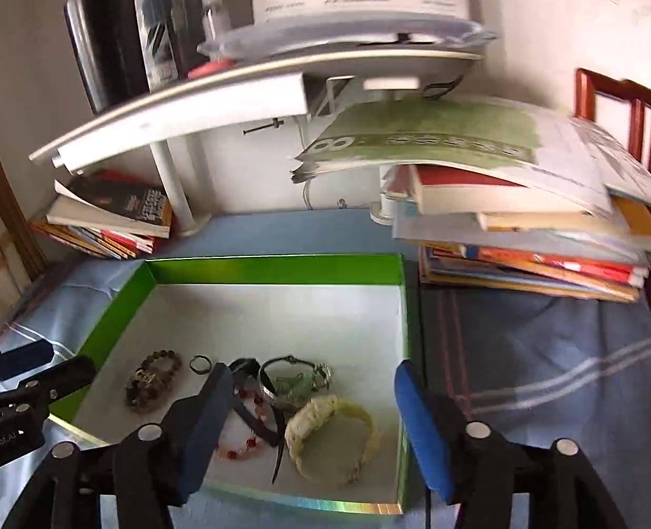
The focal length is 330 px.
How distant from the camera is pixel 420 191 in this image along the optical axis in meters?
0.245

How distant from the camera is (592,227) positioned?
0.737 feet

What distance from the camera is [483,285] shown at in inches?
11.88

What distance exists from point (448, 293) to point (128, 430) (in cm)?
33.6

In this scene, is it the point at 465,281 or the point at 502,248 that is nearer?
the point at 502,248

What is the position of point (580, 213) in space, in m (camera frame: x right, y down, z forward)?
(0.235, -0.052, 0.230)

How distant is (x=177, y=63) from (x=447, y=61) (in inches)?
11.40

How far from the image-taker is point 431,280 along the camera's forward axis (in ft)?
1.055

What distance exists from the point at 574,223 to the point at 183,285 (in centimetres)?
39.7

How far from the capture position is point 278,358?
0.282m

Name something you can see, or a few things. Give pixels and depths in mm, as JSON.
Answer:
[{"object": "pale yellow watch", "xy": [331, 430], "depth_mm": 214}, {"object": "dark-strapped watch", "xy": [256, 423], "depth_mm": 218}]

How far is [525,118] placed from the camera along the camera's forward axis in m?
0.262

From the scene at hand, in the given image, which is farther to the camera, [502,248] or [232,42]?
[502,248]

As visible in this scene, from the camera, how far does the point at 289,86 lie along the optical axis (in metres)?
0.178

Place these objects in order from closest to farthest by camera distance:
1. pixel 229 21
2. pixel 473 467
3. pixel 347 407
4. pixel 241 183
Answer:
pixel 473 467 → pixel 347 407 → pixel 229 21 → pixel 241 183

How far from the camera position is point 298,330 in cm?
31.1

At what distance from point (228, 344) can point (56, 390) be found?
197 mm

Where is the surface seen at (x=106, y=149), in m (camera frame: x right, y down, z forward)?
(-0.181, -0.100, 0.215)
